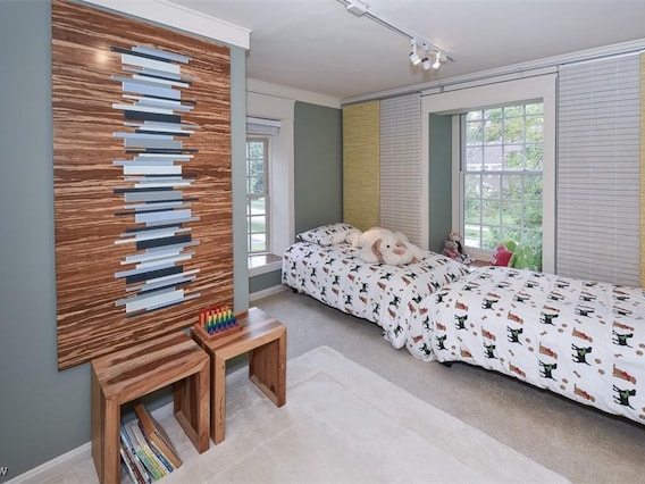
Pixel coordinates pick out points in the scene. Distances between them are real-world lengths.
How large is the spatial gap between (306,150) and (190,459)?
139 inches

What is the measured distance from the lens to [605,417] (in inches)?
85.4

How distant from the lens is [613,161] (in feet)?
9.99

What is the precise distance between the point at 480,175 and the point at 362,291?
2.25m

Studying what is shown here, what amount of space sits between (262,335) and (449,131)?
359 cm

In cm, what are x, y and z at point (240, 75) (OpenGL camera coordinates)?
(-55, 110, -240)

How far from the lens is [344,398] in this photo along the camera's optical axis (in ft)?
7.62

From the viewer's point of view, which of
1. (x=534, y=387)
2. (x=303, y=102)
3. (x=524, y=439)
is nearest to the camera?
(x=524, y=439)

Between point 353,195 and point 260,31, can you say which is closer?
point 260,31

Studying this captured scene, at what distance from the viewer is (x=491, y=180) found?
433cm

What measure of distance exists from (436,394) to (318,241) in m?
2.22

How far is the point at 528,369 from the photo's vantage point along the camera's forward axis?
2214 mm

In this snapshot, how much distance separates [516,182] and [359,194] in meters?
1.79

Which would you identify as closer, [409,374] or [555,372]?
[555,372]

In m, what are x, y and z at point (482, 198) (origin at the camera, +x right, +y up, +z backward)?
(1.89, 0.52, -4.45)

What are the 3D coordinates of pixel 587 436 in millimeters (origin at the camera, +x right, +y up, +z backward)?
(1409, -1037, -2014)

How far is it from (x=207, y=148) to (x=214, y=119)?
0.19 metres

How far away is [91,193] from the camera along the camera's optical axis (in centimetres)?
178

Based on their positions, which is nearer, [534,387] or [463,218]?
[534,387]

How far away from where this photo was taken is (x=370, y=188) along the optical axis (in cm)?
469

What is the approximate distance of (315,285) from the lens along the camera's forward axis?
382 centimetres

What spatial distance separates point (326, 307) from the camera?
3937 mm

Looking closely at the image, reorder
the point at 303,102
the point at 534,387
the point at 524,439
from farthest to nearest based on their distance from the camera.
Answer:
the point at 303,102, the point at 534,387, the point at 524,439
